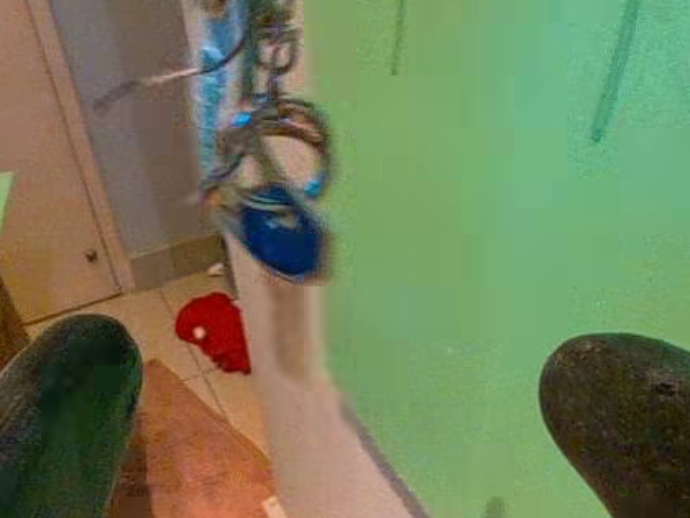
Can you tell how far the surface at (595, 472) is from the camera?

3.5 inches

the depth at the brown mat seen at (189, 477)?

40.2 inches

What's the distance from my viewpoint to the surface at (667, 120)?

6.7 inches

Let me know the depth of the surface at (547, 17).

7.7 inches

